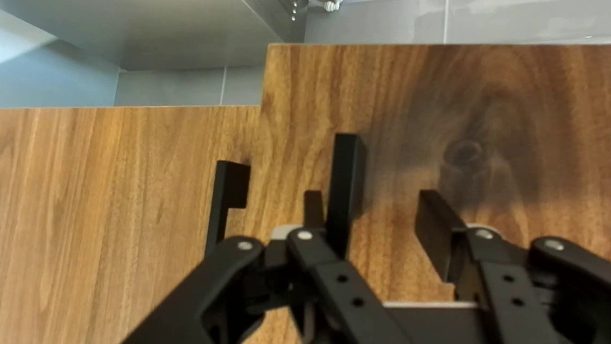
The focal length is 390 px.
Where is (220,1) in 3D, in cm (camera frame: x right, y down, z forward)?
(-10.8, -21.6, 49.7)

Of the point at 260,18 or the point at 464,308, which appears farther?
the point at 260,18

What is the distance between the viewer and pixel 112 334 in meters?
0.36

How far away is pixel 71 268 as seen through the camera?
388 millimetres

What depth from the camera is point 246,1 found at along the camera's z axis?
1.622 ft

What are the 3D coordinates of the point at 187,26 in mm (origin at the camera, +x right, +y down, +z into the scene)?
(-175, -217, 583)

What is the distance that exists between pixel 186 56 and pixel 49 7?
0.21 metres

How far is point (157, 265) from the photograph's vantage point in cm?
35.3

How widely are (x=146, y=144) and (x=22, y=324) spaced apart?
225 mm

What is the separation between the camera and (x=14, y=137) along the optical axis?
17.34 inches

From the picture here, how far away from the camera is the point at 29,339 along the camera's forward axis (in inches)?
15.33

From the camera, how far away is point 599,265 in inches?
4.33

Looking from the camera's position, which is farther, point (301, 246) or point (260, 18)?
point (260, 18)

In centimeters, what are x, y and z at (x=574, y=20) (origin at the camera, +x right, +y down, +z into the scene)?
(37.4, -21.1, 55.5)

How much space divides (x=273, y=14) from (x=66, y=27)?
0.35m

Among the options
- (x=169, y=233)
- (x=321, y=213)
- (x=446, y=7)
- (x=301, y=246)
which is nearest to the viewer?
(x=301, y=246)

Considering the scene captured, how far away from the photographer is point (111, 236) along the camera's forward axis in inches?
14.84

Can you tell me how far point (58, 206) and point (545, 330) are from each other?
1.462 feet

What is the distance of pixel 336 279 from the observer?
0.10 metres

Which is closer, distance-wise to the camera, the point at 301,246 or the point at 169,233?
the point at 301,246

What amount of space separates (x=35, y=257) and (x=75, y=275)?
0.195ft

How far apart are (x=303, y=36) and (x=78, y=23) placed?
1.187 ft

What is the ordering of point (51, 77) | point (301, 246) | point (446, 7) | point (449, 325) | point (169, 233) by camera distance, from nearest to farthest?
point (449, 325)
point (301, 246)
point (169, 233)
point (446, 7)
point (51, 77)
